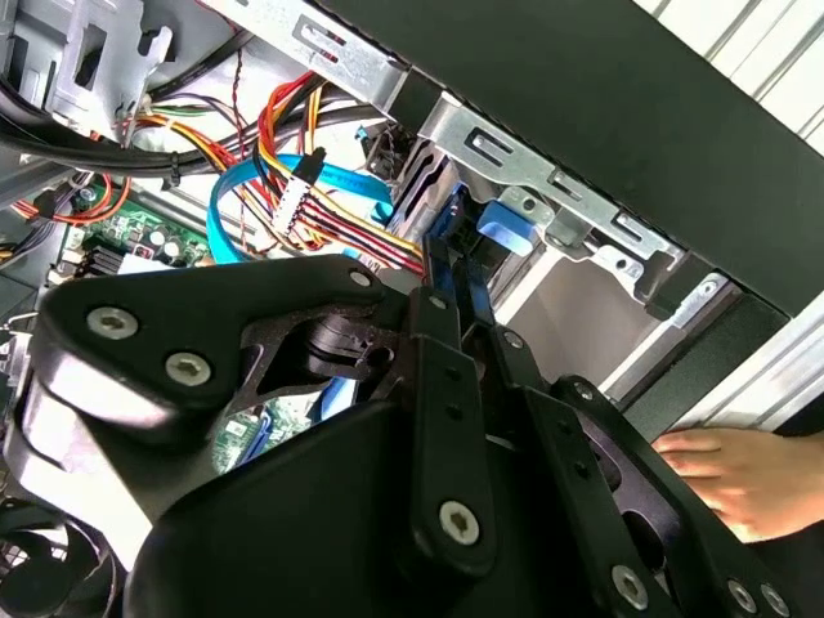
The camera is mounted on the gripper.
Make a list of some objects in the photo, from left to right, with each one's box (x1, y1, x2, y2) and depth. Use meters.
- silver metal bracket: [49, 0, 173, 139], 0.218 m
- green circuit board: [68, 187, 209, 267], 0.296 m
- black cable: [148, 31, 255, 100], 0.258 m
- silver metal bracket: [205, 0, 408, 112], 0.113 m
- green circuit board: [212, 394, 318, 474], 0.380 m
- silver metal bracket: [420, 93, 684, 265], 0.126 m
- blue plastic latch: [476, 201, 533, 256], 0.144 m
- silver metal bracket: [599, 273, 735, 400], 0.159 m

